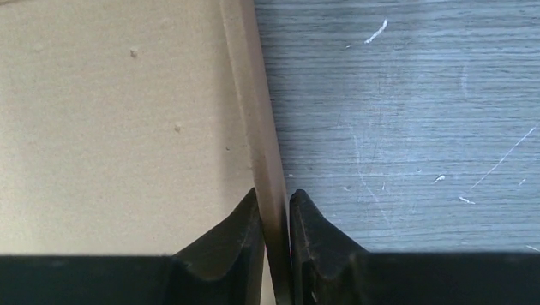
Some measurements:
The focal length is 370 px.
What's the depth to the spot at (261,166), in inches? ~4.6 in
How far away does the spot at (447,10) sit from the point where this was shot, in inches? ~5.7 in
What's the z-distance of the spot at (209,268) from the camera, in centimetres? ~7.2 cm
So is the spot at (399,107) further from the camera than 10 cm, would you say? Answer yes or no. yes
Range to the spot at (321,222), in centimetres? ~10.6 cm
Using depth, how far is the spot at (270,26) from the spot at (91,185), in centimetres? ~10.9 cm
